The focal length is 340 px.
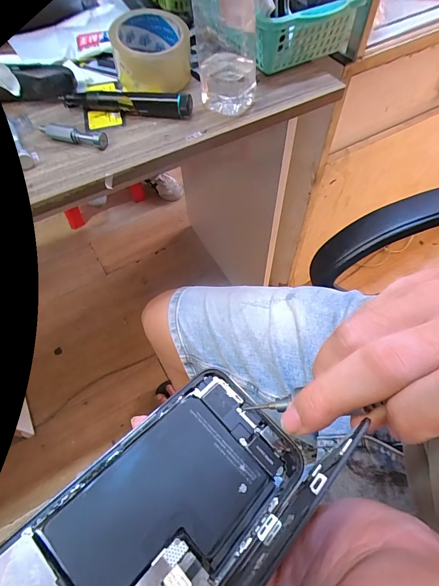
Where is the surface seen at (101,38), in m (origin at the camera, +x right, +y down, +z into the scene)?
(-0.169, -0.363, 0.481)

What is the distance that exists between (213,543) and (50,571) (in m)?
0.069

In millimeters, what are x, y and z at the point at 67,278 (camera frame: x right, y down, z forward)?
(-542, -53, 1203)

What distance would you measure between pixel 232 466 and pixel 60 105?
47.6cm

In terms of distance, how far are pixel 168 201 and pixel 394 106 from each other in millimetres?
895

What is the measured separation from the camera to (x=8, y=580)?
13.3 centimetres

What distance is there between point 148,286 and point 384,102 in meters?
0.852

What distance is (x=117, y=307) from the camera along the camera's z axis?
1137 millimetres

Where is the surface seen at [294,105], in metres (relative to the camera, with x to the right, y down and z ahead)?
(0.097, -0.242, 0.435)

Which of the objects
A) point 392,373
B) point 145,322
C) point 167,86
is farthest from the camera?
point 145,322

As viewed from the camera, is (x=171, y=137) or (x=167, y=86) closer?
(x=171, y=137)

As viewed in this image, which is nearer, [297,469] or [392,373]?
[392,373]

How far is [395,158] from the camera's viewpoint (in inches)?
31.07

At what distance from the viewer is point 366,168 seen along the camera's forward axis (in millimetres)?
741

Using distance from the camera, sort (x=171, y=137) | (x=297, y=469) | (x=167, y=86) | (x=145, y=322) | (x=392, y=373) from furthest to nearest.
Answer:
(x=145, y=322)
(x=167, y=86)
(x=171, y=137)
(x=297, y=469)
(x=392, y=373)

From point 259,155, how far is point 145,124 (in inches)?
30.18

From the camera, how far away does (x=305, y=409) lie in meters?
0.153

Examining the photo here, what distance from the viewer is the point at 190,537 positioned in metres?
0.155

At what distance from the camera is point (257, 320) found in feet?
1.456

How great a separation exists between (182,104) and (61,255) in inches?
40.03

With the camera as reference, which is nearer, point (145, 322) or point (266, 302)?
point (266, 302)

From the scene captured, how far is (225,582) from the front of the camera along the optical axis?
14.8cm

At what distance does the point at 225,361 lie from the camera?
1.519 feet
